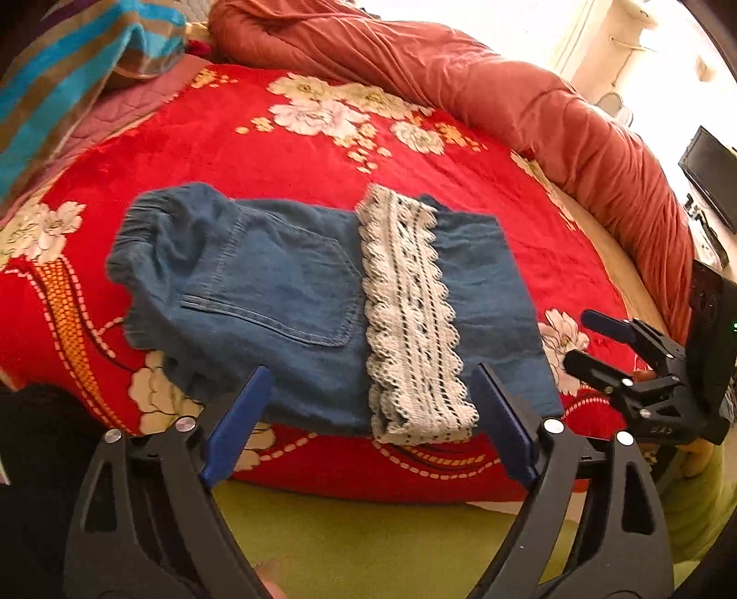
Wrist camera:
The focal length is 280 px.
Range to the red floral blanket located at (300, 152)? Roughly is fine. Don't use digits.
three hundred fifteen millimetres
From this vantage point, how far off is the pants located at (322, 300)? Roughly is fine. Don't use digits.
one hundred ninety-three millimetres
Straight-line distance, the spot at (493, 100) to the spot at (224, 284)? Roughly is fine. Don't use digits.
seven hundred fifteen millimetres
what is distance of the rolled rust-coloured quilt located at (529, 106) to the camera
Roughly is fine. Don't use digits.
five hundred forty-one millimetres
Distance from the spot at (593, 414) to the spot at (354, 349)? Roughly is fine. Don't use digits.
two hundred seventy-three millimetres
Point to a back pocket.
(281, 286)
